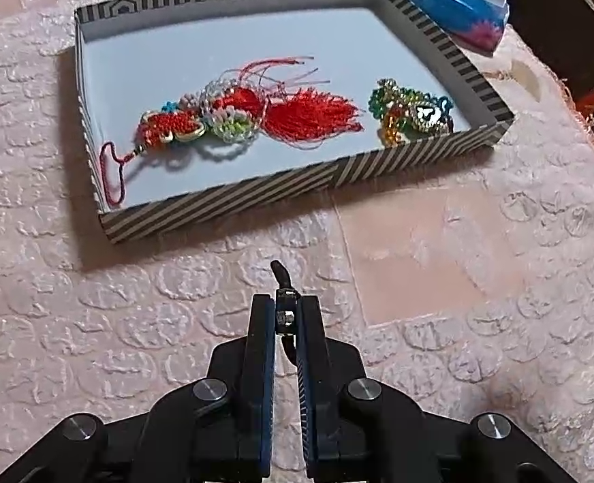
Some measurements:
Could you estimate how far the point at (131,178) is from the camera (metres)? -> 0.260 metres
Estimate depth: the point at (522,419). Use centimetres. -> 22.9 centimetres
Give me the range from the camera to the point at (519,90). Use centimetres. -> 40.3 centimetres
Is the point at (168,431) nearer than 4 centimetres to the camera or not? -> No
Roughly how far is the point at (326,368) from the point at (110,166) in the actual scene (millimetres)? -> 232 millimetres
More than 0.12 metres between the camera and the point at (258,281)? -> Yes
